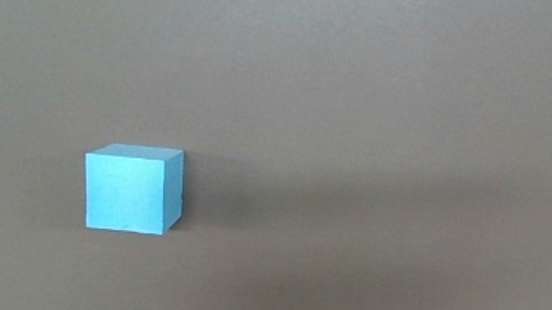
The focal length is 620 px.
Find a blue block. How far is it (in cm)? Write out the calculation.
Position in the image: (133, 181)
Edges: (87, 187), (181, 191)
Apparent span = sqrt((181 - 87)**2 + (191 - 187)**2) = 94 px
Actual span ~ 7.3 cm
Distance = focal length * actual span / apparent span = 620 * 7.3 / 94 = 48.1 cm
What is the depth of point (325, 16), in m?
0.50
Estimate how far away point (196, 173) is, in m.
0.53
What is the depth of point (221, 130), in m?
0.52
